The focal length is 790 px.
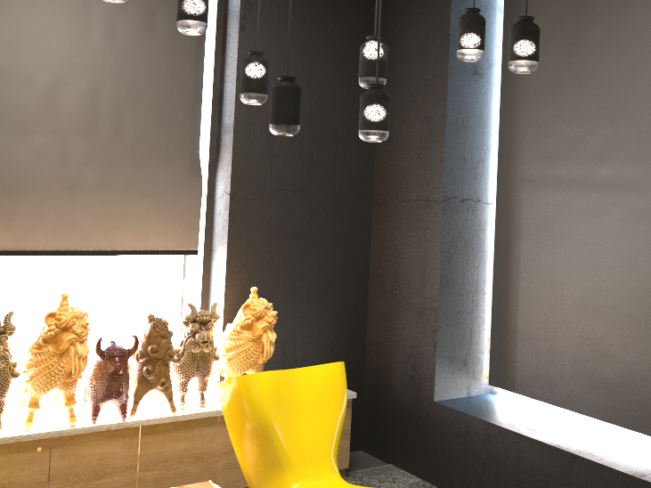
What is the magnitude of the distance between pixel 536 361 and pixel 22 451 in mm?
2887

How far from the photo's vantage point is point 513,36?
10.5ft

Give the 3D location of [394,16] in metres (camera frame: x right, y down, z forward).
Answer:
(0.47, -1.53, 5.20)

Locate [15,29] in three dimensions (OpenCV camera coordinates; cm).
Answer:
(-170, -117, 416)

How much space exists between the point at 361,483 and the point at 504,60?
109 inches

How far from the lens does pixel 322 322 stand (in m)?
5.26

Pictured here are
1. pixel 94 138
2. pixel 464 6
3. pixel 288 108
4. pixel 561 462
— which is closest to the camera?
pixel 288 108

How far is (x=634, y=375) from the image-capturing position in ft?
14.1

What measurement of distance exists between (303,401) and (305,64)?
7.19 feet

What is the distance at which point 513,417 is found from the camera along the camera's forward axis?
471 cm

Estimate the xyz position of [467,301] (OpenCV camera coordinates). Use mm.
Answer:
(884, 352, 5040)

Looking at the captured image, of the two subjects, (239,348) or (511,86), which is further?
(511,86)

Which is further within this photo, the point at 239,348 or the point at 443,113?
the point at 443,113

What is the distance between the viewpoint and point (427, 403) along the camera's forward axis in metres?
4.99

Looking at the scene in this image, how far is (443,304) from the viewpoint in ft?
16.2

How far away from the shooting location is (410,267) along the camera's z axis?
5107 mm

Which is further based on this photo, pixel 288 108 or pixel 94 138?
pixel 94 138

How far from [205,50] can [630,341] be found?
3036mm

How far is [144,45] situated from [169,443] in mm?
2262

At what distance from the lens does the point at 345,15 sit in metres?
5.15

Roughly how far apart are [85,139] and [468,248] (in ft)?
7.97

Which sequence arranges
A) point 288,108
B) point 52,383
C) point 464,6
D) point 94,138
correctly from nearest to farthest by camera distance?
point 288,108 → point 52,383 → point 94,138 → point 464,6

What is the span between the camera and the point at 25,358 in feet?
12.6
